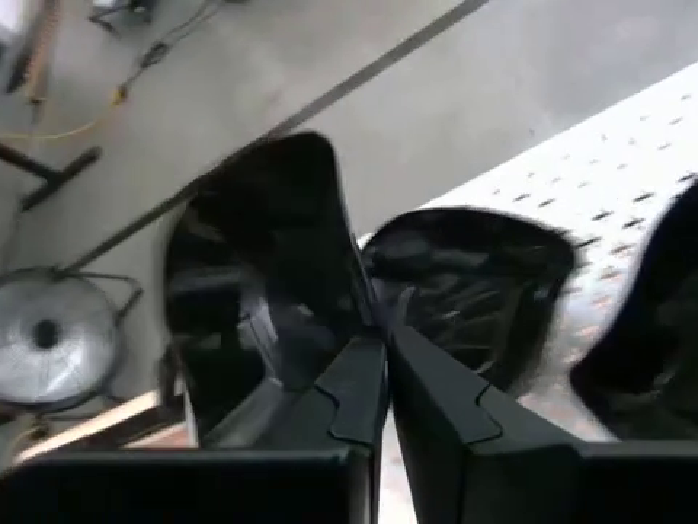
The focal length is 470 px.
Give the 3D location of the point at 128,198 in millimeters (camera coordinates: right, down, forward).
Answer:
(-1108, -319, 2352)

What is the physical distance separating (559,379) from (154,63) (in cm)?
310.7

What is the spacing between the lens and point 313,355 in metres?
0.128

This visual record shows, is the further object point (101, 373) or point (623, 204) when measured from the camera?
point (101, 373)

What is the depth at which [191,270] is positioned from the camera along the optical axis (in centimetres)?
13.8

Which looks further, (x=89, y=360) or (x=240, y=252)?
(x=89, y=360)

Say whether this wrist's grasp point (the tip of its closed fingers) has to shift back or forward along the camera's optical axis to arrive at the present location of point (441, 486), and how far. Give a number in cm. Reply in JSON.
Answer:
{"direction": "back", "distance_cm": 4.1}

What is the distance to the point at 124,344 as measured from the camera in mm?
1798

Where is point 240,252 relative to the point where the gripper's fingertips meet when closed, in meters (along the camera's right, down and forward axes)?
(-0.041, -0.021, 0.024)

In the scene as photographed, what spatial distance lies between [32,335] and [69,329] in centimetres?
11.5

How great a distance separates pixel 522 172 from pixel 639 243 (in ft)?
0.190

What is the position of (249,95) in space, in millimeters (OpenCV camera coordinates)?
(-453, -759, 2139)

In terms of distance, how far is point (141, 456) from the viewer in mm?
34

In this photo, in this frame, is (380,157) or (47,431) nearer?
(380,157)

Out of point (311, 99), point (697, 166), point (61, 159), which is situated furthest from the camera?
point (61, 159)

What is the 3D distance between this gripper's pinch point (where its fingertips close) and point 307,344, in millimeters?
30

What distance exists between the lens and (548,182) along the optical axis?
20.7cm

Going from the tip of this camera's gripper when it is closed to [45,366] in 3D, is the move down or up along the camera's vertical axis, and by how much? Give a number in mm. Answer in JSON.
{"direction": "down", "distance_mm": 344}

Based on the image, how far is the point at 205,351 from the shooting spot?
139mm

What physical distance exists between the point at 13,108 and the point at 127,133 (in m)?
1.917

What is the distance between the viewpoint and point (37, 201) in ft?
9.535

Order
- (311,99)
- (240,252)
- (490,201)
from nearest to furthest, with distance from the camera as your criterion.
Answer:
(240,252)
(490,201)
(311,99)

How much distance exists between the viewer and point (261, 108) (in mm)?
2056

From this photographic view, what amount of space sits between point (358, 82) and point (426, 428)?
185.6cm

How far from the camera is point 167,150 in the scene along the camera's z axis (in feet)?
7.644

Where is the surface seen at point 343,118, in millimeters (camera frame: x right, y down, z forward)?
(-18, -535, 1756)

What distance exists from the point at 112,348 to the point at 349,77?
136.4 cm
